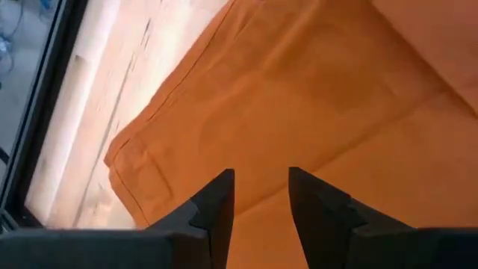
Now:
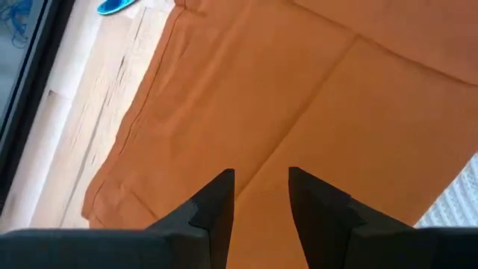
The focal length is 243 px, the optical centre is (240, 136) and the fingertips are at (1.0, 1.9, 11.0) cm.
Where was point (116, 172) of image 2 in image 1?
[142, 135]
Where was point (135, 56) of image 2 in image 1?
[163, 19]
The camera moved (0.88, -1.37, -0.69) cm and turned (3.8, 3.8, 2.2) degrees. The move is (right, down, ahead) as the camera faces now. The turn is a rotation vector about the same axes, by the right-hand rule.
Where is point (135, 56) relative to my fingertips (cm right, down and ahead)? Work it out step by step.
Same point in image 1: (163, 19)
Lens distortion: small
Without the rotation = (163, 19) rotated by (-3.8, -3.8, -2.2) degrees = (143, 39)
Disparity in y = 39 - 56 = -17 px
Pixels from centre = 39 - 136 = -97 px
Depth = (focal length * move down - pixels from centre * move ahead) / disparity = (243 * (-1.37) - (-97) * (-0.69)) / (-17) = (-332.91 - 66.93) / (-17) = -399.84 / (-17) = 23.5 cm
Right of the camera ≈ -10.3 cm
Down from the camera ≈ -7.9 cm
Offset = (right, down, depth) - fingertips = (-10.3, -7.9, 23.5) - (1.0, 1.9, 11.0) = (-11.3, -9.8, 12.5) cm
Is that point where the fingertips would close? no
